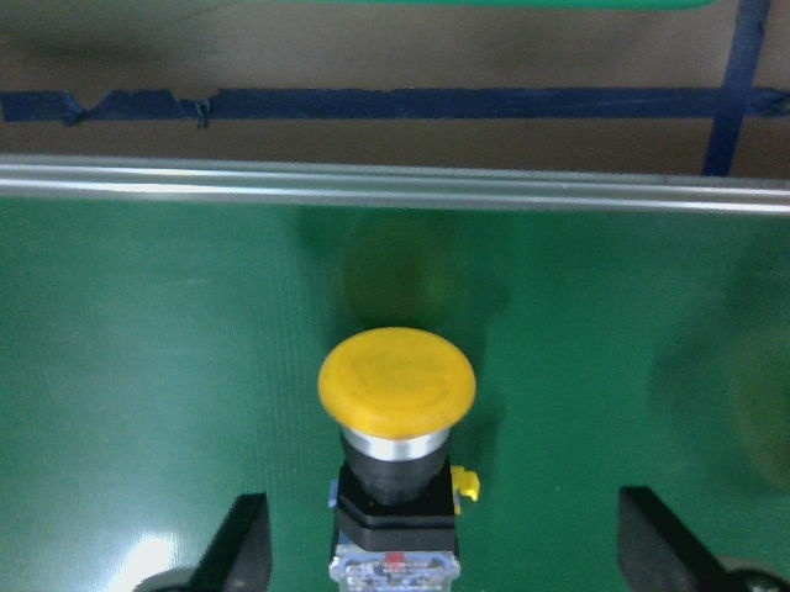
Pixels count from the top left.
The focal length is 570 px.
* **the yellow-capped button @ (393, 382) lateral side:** Left
